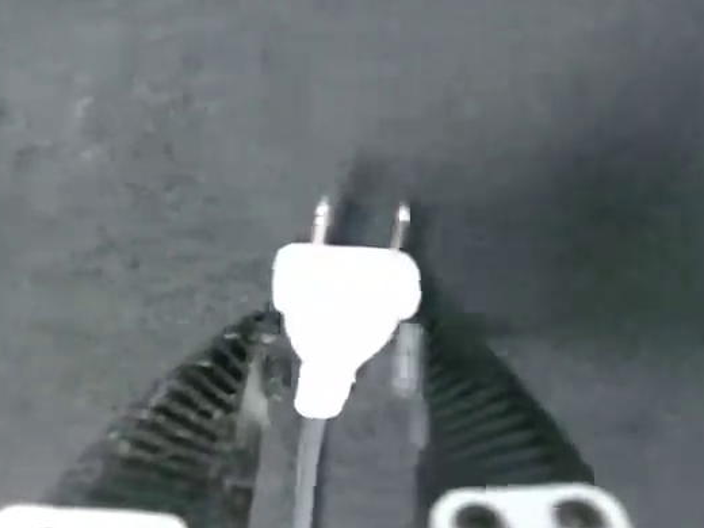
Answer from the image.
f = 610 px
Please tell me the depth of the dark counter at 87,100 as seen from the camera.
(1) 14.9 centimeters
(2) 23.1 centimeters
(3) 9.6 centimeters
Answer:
3
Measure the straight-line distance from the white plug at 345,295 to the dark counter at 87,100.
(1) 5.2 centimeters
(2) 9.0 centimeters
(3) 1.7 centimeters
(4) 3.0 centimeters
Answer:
1
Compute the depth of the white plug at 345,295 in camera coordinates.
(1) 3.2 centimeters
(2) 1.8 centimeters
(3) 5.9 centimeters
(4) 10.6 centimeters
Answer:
4
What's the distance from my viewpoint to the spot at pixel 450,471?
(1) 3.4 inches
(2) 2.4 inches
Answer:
1
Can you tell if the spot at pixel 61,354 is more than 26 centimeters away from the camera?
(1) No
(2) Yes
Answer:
1
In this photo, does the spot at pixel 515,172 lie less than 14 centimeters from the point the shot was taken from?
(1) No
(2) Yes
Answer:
2
